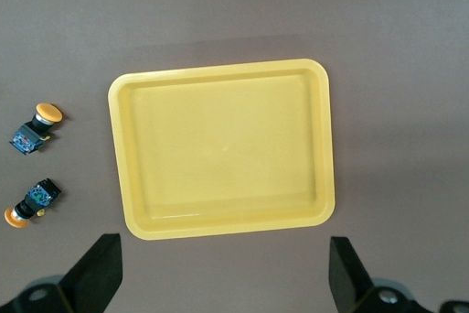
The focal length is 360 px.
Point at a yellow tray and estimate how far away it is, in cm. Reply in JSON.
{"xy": [223, 147], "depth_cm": 57.4}
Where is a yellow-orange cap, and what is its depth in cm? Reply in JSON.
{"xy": [47, 111], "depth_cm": 54.3}
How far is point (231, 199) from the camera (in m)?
0.587
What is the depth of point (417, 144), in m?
0.579
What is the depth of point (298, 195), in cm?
58.9
